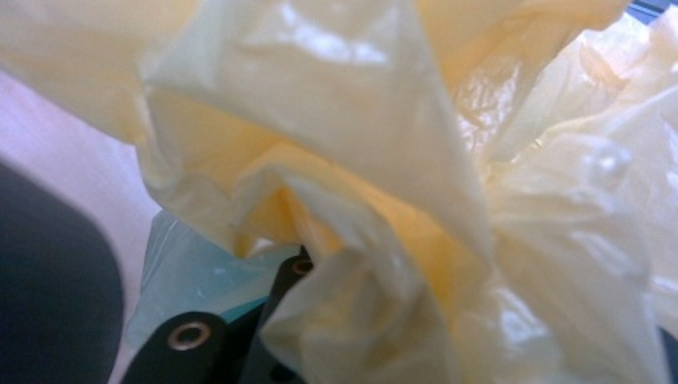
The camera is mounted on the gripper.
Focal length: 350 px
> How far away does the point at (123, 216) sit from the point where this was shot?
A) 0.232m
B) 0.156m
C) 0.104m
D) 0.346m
A
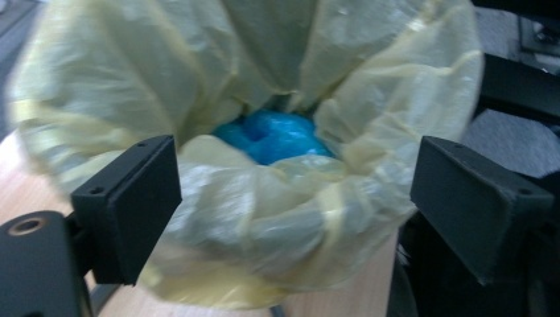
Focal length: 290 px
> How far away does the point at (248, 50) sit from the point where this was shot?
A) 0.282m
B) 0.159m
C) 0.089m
A
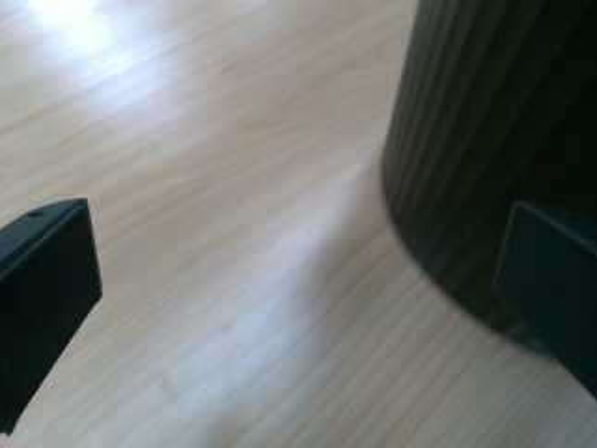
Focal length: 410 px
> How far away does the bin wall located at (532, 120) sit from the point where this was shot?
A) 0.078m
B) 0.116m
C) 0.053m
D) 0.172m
B
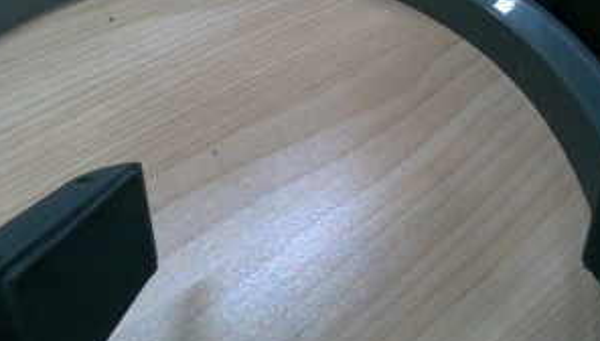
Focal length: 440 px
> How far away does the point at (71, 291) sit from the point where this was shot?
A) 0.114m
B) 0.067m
B
